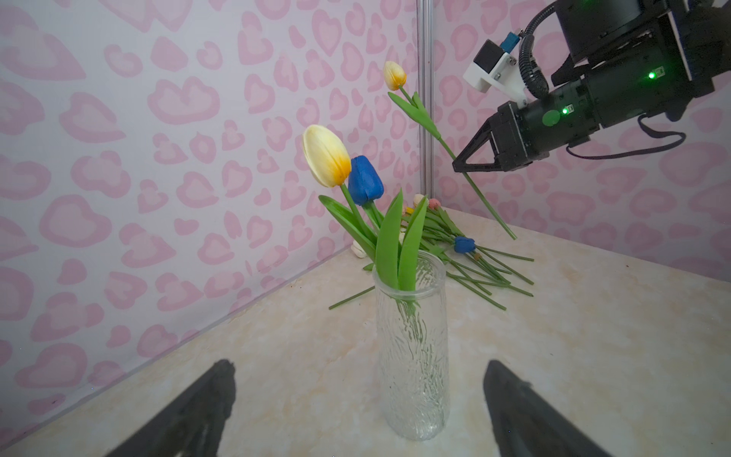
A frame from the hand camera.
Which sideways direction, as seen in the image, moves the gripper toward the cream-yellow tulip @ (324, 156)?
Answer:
Left.
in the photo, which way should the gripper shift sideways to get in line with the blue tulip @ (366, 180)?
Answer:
Right.
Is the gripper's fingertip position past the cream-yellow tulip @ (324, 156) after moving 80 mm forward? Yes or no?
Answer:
No.
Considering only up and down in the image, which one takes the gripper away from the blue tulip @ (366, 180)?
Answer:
Down.
